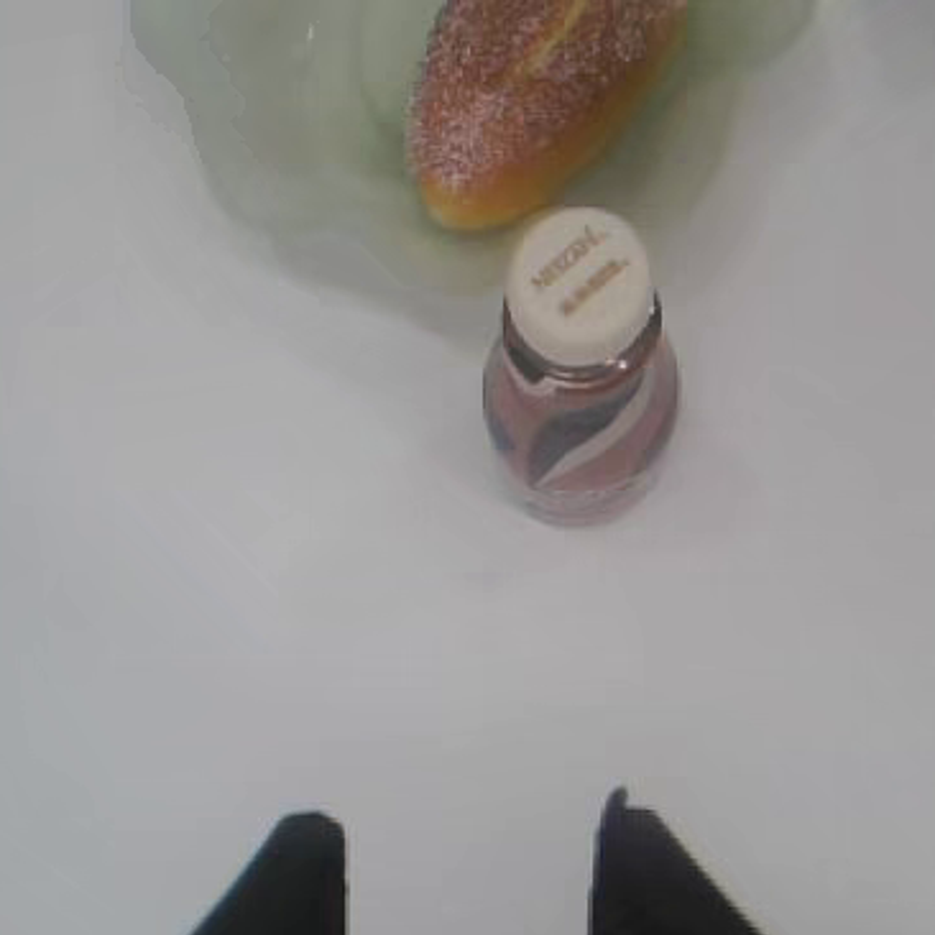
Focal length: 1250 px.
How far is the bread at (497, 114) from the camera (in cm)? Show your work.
Actual size ≈ 7.2 cm
Edges: (410, 114), (632, 114)
Apparent size = 632 - 410 = 222 px
Distance from the camera = focal length * actual size / apparent size = 1250 * 7.2 / 222 = 40.5 cm
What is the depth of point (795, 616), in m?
0.42
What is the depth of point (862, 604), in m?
0.41
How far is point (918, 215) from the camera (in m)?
0.43
